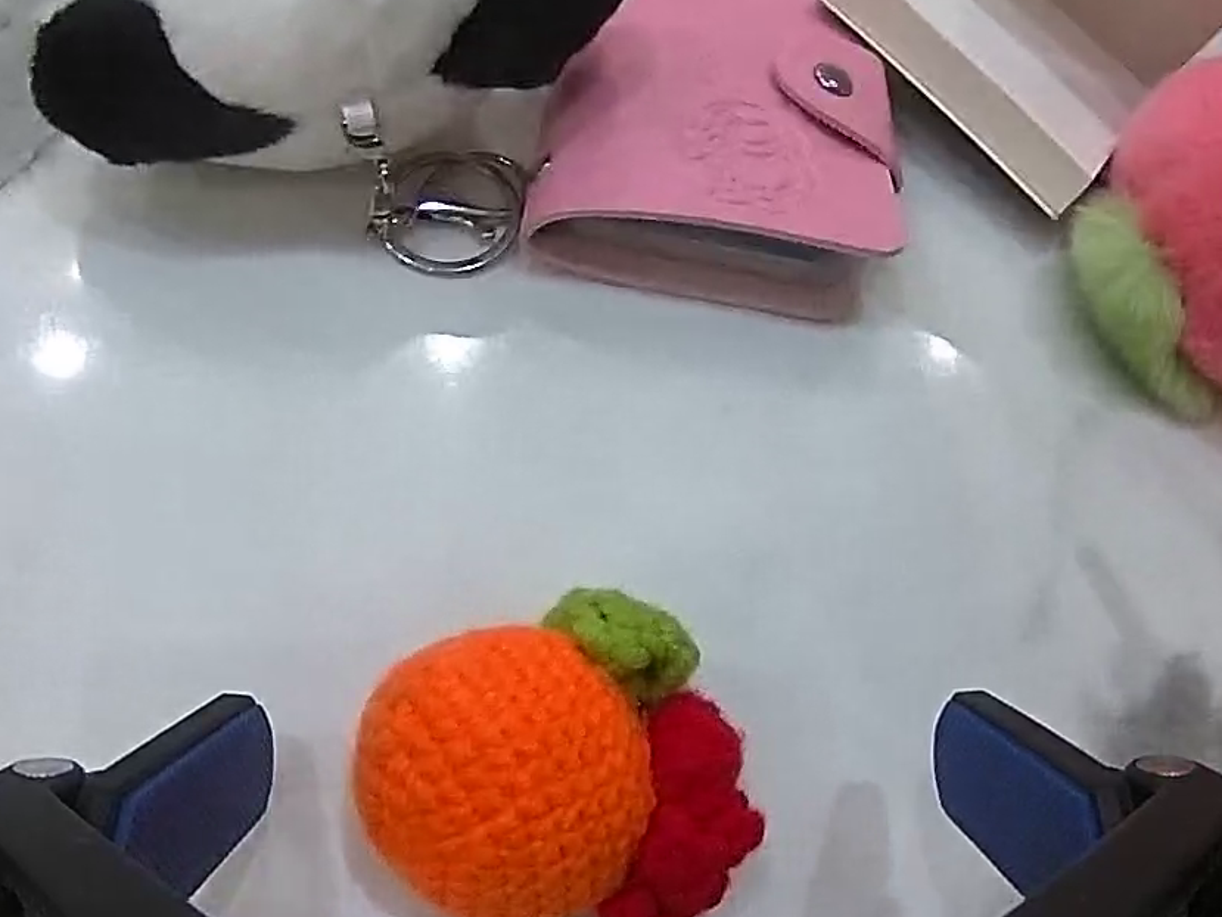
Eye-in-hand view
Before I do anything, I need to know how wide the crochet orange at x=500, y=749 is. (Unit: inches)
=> roughly 1.6 in
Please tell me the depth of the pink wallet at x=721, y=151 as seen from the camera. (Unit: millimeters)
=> 217 mm, roughly.
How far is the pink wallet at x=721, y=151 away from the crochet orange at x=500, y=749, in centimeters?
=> My estimate is 13.6 cm.
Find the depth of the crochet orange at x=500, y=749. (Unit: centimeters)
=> It's roughly 12.9 cm from the lens.
